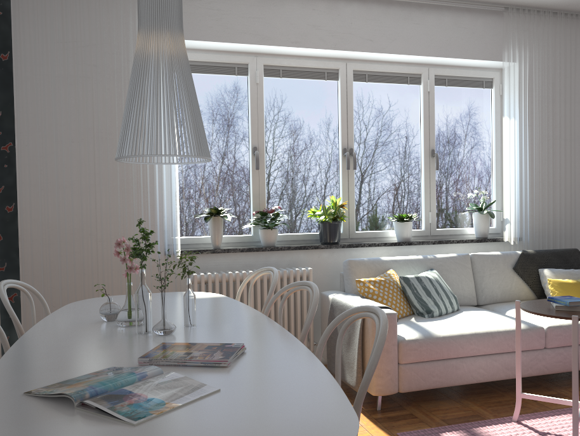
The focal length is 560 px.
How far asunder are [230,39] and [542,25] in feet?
8.85

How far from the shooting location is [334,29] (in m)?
4.39

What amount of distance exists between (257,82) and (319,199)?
3.46 feet

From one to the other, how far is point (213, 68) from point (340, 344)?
314 centimetres

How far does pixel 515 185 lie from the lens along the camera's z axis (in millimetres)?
4763

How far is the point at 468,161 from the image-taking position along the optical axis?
16.5ft

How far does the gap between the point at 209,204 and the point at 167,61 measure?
9.04 ft

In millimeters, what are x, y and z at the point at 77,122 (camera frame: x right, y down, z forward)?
(-1432, -638, 3829)

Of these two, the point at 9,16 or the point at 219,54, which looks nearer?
the point at 9,16

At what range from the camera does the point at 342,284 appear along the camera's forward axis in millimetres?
4198

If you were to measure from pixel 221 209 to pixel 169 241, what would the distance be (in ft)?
1.47

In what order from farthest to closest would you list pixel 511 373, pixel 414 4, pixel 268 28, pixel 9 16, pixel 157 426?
pixel 414 4 > pixel 268 28 > pixel 9 16 > pixel 511 373 > pixel 157 426

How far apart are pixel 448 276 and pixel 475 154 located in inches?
53.8

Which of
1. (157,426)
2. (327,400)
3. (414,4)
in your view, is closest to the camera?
(157,426)

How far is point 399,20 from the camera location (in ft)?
14.9

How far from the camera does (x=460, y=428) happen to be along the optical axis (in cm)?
302

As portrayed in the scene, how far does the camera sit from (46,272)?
148 inches

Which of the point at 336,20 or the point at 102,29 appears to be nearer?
the point at 102,29

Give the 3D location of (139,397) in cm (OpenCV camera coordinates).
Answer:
(-35, 41, 130)

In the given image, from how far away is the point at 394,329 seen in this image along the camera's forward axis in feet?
10.8

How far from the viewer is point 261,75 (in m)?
4.46

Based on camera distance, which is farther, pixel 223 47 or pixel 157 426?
pixel 223 47

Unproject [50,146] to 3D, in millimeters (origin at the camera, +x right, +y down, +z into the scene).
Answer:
(-1589, -473, 3777)
